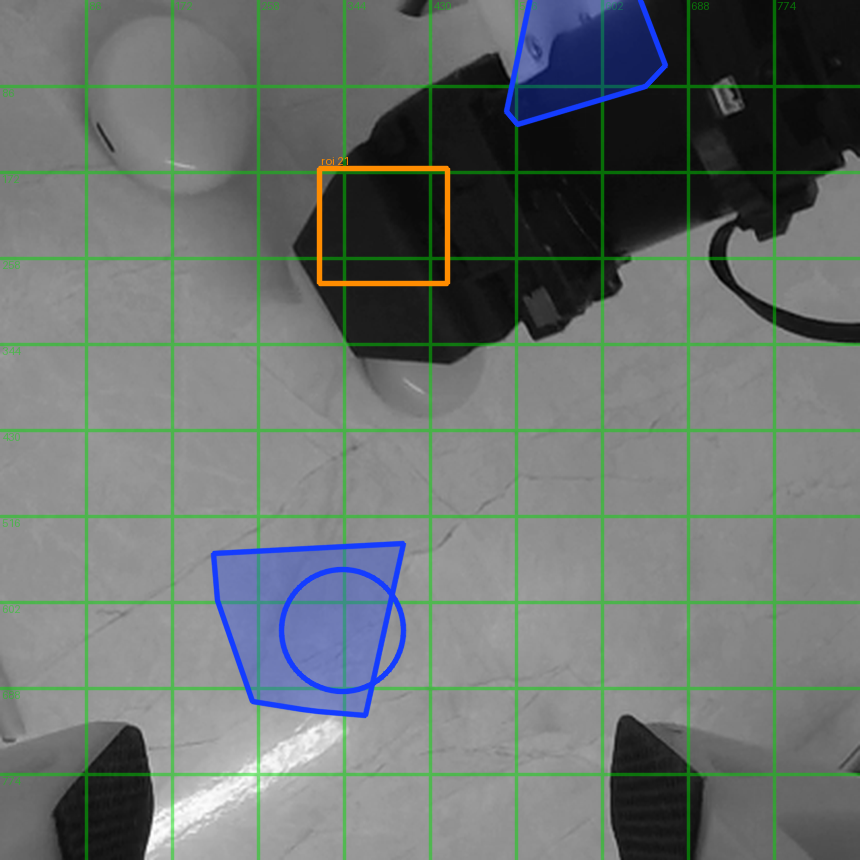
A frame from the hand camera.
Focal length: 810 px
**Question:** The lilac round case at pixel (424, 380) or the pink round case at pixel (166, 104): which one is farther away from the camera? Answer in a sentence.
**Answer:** Between the lilac round case at pixel (424, 380) and the pink round case at pixel (166, 104), the object deeper in the scene is the lilac round case.

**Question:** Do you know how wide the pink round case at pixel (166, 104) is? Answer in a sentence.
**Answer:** Side to side, the width of the pink round case at pixel (166, 104) is about 4.8 cm.

